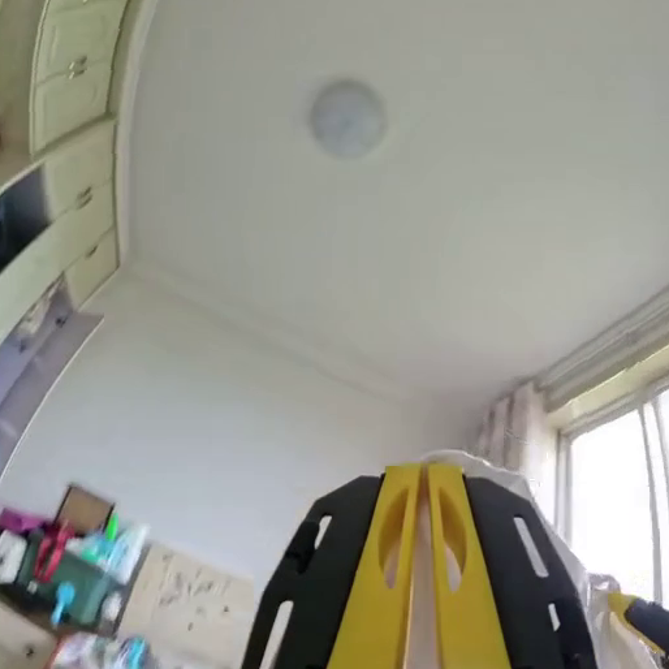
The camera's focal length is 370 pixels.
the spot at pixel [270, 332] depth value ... 13 feet
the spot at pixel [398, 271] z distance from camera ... 10 feet
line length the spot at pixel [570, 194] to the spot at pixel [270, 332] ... 10 feet
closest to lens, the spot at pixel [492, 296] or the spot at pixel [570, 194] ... the spot at pixel [570, 194]
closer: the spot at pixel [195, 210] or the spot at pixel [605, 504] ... the spot at pixel [605, 504]
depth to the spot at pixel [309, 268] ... 11 feet
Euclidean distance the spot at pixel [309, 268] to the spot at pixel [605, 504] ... 11 feet
